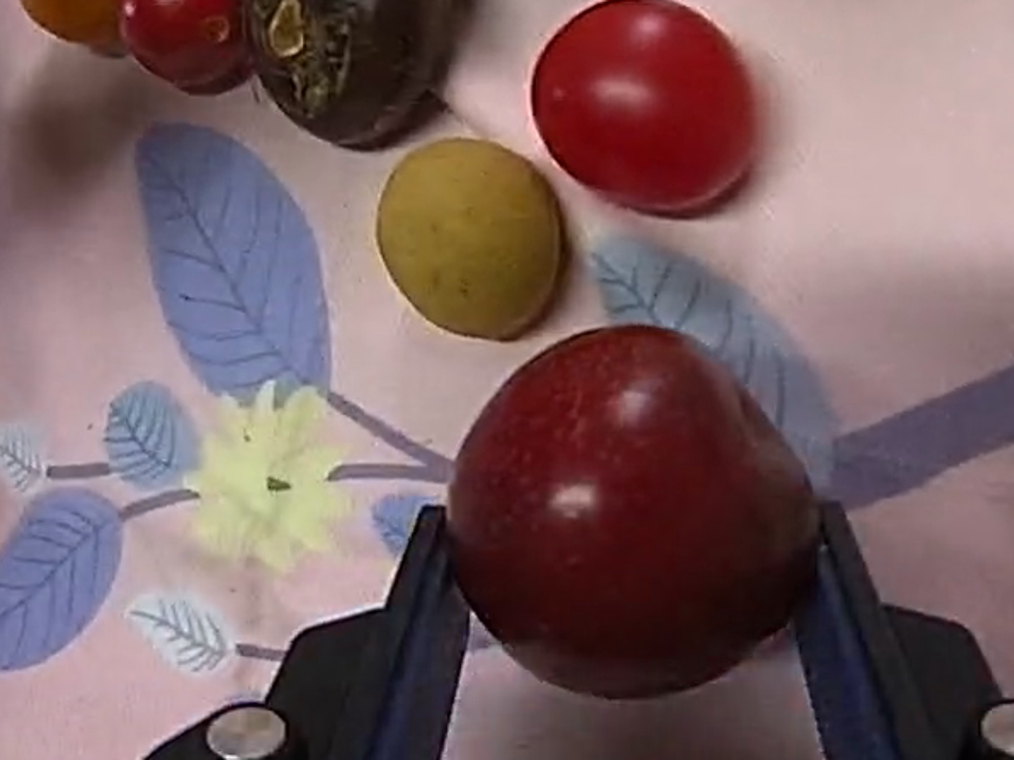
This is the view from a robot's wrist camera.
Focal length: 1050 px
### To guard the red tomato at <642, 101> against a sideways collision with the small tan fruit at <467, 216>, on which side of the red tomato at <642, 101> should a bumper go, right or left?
left

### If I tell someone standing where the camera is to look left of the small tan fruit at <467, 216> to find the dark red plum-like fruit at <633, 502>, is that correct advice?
no

